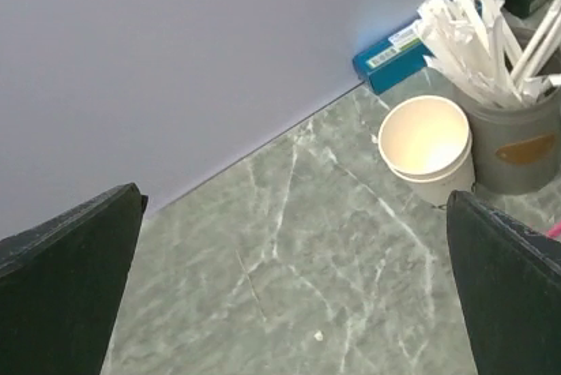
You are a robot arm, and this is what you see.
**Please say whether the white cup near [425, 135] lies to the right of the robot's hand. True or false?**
True.

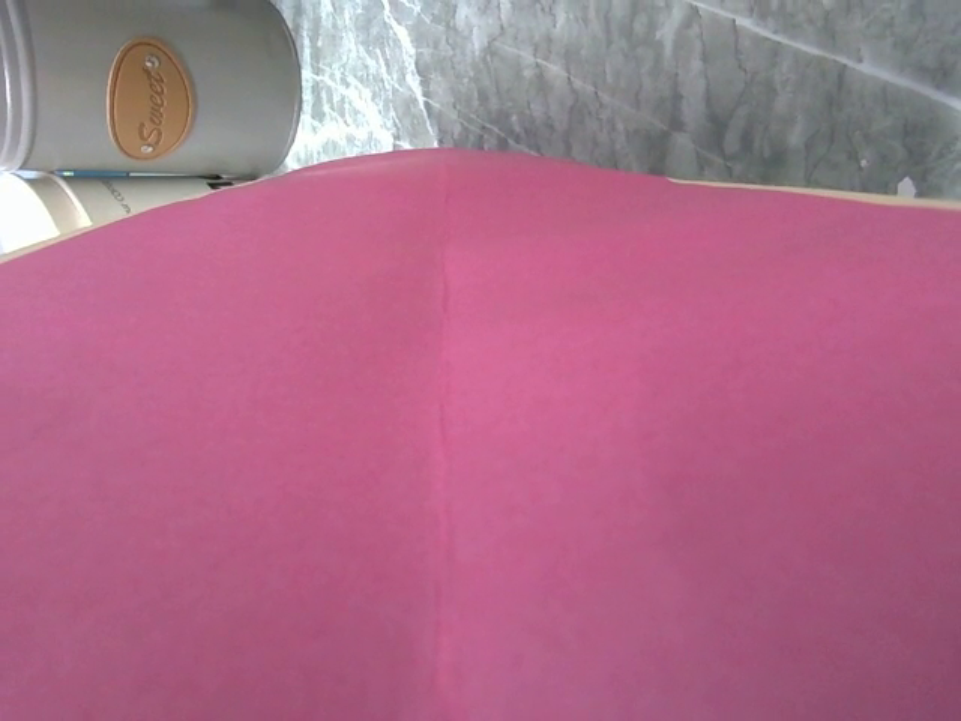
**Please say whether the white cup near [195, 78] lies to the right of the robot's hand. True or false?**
False.

